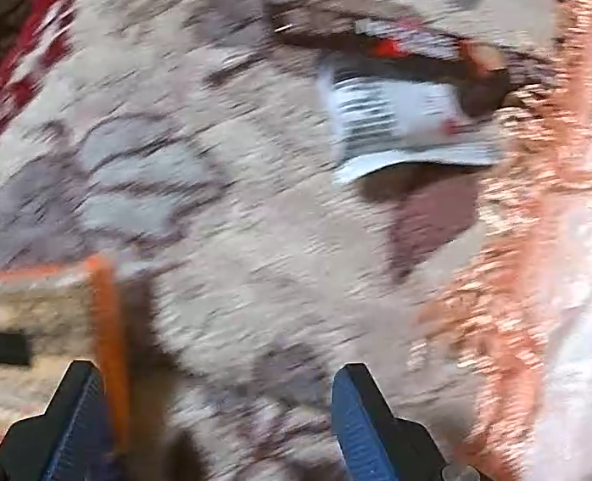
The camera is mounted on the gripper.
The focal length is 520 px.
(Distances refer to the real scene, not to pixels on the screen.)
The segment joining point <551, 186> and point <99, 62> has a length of 235 millimetres.
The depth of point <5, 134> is 271 millimetres.
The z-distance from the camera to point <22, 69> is 289 millimetres.
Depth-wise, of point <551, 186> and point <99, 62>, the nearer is point <551, 186>.
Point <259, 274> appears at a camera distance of 186 millimetres.
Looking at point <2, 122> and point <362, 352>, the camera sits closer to point <362, 352>.
